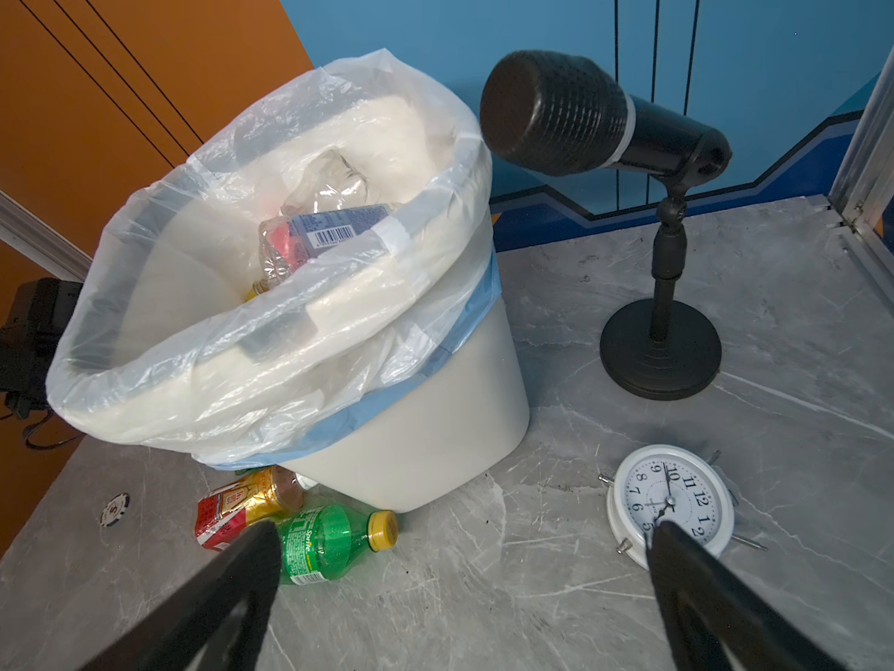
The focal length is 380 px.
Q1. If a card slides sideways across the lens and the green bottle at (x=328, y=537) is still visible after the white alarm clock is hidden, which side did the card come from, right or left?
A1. right

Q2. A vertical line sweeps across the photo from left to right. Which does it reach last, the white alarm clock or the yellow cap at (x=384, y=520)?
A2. the white alarm clock

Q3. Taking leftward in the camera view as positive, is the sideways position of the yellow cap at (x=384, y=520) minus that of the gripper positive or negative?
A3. positive

